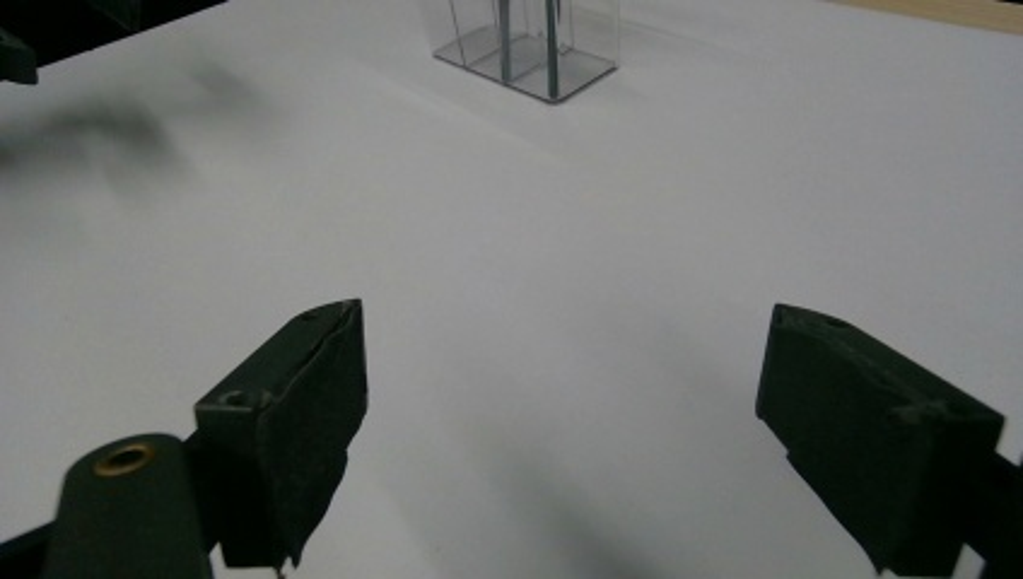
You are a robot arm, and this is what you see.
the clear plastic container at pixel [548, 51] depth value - 0.287 m.
